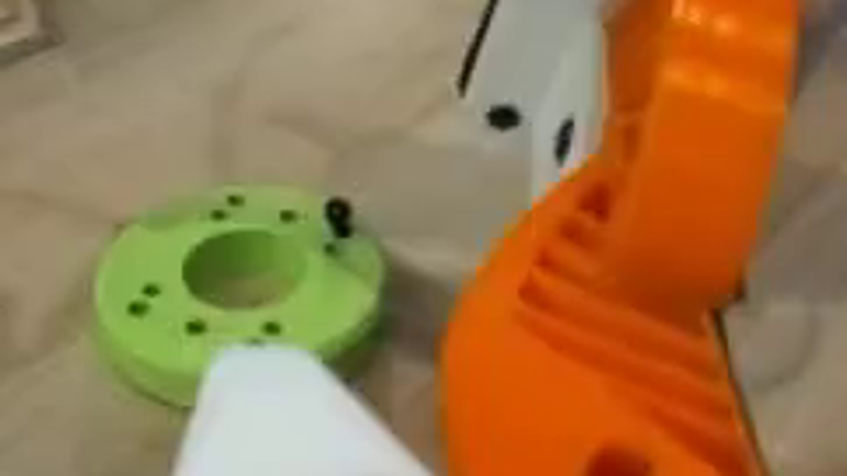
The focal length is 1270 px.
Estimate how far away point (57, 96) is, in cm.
48.8
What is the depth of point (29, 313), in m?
0.397
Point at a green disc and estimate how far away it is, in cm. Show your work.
Position in the image: (236, 267)
Edges: (97, 327), (376, 248)
Size in the image = √((376 − 97)² + (327 − 248)²) = 290 px
Real size ≈ 8.7 cm
Depth = focal length × real size ÷ size in the image = 1270 × 8.7 ÷ 290 = 38.1 cm
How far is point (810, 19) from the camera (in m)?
0.200
